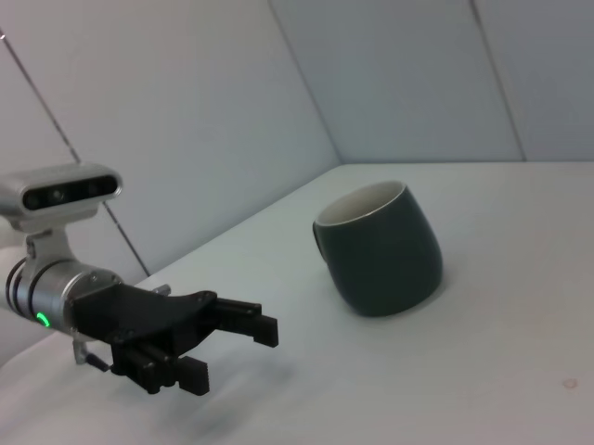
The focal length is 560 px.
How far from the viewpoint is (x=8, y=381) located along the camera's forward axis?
69.9cm

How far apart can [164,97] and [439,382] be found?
64.3cm

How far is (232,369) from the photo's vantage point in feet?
1.603

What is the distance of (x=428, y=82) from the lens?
69.0cm

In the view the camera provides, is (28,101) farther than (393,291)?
Yes

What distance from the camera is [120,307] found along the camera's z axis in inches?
15.97

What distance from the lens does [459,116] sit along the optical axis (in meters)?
0.677

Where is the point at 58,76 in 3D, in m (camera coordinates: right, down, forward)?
(-0.339, -0.204, 0.784)

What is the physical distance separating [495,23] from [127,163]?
1.769ft

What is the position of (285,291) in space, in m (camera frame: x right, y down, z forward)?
(-0.019, 0.071, 0.591)

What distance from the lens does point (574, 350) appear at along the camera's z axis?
1.105ft

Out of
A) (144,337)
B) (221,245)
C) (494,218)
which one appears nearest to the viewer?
(144,337)

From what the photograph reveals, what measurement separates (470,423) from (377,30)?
1.750 ft

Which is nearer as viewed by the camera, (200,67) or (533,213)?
(533,213)

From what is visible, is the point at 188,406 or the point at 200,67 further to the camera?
the point at 200,67

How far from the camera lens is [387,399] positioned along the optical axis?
366 millimetres

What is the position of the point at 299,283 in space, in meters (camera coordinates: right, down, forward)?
(-0.004, 0.063, 0.596)

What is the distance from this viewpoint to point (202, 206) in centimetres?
89.7

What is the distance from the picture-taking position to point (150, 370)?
0.346m

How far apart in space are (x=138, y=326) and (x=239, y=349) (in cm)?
15.8

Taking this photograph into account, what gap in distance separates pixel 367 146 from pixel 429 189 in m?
0.222

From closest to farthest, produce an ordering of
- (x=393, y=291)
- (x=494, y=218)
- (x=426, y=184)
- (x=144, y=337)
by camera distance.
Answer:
(x=144, y=337), (x=393, y=291), (x=494, y=218), (x=426, y=184)

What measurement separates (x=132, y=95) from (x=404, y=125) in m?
0.397
